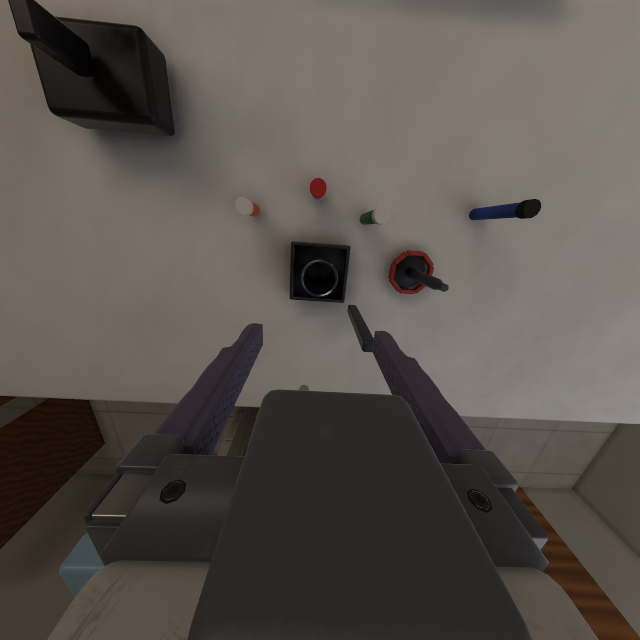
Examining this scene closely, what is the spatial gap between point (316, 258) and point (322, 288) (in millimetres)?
50

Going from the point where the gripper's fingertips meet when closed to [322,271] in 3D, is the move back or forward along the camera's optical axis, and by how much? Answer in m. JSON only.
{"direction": "forward", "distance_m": 0.220}

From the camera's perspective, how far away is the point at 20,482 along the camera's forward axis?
116.0cm

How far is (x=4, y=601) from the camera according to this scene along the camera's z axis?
116.0 centimetres

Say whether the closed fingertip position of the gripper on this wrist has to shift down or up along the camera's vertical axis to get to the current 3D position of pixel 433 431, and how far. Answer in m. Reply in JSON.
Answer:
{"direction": "down", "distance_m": 0.028}

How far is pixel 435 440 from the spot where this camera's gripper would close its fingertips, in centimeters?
10.1

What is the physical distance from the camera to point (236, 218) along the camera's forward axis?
14.67 inches

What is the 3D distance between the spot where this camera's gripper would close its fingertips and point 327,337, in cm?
28.8

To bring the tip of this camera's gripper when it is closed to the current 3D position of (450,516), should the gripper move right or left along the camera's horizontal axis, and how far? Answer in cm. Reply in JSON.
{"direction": "right", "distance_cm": 1.7}

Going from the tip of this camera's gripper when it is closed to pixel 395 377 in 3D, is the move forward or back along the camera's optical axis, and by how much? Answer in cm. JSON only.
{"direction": "back", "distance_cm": 4.7}

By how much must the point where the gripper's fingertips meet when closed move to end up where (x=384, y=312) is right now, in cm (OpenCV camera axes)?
(12.5, -2.7, 26.9)

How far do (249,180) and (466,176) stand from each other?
0.338 meters

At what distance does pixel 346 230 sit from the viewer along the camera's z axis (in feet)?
1.254

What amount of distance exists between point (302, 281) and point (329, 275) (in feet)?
0.229

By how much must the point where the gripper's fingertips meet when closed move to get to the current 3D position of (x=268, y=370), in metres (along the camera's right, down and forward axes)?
(-0.107, 0.093, 0.312)

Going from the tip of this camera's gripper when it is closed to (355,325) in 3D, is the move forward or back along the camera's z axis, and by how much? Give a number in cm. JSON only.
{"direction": "forward", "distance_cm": 12.2}

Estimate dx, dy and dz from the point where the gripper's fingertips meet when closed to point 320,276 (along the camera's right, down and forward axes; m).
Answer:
(0.002, -0.088, 0.223)

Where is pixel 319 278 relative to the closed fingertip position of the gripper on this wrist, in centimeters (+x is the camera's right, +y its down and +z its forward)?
(0.0, -8.4, 22.5)

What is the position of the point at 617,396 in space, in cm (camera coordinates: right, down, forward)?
(68.0, 17.5, 52.1)

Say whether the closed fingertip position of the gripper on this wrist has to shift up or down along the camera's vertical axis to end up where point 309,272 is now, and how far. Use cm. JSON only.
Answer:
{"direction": "up", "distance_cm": 9.4}
